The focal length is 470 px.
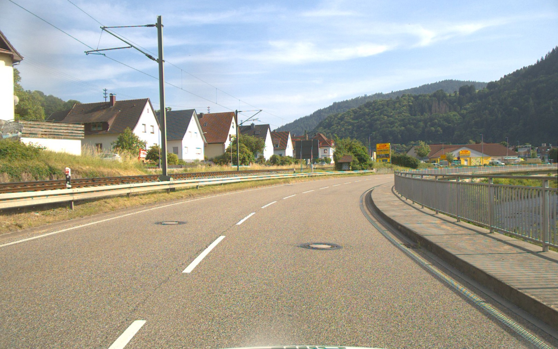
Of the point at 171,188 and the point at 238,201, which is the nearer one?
the point at 238,201

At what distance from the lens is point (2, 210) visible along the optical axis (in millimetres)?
10804

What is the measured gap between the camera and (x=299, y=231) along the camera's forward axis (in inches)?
463

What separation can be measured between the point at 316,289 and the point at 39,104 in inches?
2854

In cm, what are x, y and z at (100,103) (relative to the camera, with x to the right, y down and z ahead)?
(-2828, -1003, 7262)

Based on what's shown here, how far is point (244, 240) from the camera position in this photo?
32.1ft

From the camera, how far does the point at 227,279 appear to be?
6.39 m

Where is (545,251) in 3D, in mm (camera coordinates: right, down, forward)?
(4329, 1253, 7749)

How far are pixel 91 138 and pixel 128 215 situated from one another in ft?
195

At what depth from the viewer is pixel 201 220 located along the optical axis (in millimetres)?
13439

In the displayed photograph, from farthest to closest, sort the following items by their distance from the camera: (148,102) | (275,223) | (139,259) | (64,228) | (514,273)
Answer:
(148,102)
(275,223)
(64,228)
(139,259)
(514,273)

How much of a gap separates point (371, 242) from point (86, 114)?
70.0 m

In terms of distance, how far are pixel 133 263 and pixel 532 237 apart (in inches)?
268

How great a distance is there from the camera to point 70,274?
6.44 metres

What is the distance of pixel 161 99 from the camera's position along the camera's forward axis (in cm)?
2306

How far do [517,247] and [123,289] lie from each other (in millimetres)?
6513

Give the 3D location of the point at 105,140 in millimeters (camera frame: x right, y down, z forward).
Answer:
(-25781, -4317, 67985)

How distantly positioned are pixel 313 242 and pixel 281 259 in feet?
6.75

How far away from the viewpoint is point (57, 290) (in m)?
5.60

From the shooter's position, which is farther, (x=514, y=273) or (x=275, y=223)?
(x=275, y=223)

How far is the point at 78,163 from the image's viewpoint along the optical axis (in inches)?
1074

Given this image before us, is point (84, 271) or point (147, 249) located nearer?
point (84, 271)

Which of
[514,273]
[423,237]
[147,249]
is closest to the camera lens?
[514,273]
